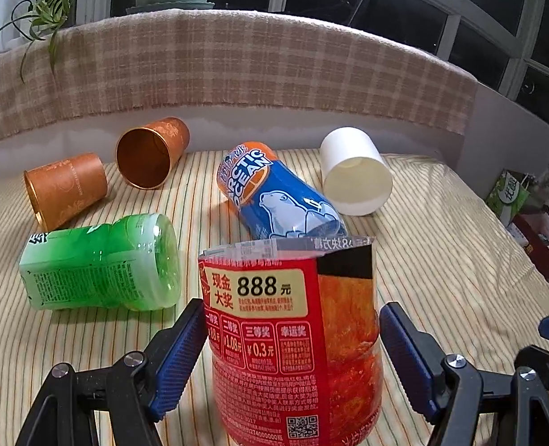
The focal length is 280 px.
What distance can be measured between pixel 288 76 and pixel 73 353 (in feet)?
1.230

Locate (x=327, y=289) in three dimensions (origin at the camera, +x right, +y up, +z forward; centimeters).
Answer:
(1.6, -2.1, 8.3)

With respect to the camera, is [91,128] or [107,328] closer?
[107,328]

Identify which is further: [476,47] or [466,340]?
[476,47]

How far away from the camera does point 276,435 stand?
0.075m

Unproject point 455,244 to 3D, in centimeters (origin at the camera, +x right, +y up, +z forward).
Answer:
(21.0, -2.4, 26.9)

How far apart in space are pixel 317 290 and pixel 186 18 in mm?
331

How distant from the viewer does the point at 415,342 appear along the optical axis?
0.078 metres

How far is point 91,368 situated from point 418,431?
0.223 metres

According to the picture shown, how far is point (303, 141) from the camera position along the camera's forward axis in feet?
1.326

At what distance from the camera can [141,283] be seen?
0.467 ft

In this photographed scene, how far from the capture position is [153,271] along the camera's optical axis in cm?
14.4

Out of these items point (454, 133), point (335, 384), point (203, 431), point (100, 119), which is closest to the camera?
point (335, 384)

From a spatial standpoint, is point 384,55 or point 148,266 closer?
point 148,266

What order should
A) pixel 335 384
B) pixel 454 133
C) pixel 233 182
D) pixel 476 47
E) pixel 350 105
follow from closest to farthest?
pixel 335 384 → pixel 233 182 → pixel 350 105 → pixel 454 133 → pixel 476 47

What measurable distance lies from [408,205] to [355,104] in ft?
0.565

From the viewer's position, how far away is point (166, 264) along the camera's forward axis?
0.515 feet

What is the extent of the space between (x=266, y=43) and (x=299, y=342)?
1.101 ft

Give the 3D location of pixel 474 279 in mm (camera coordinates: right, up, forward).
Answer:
(210, -59, 230)

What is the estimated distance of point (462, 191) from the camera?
0.366 metres

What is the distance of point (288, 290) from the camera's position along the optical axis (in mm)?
81

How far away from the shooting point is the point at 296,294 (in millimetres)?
81

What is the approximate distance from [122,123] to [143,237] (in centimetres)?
25.6
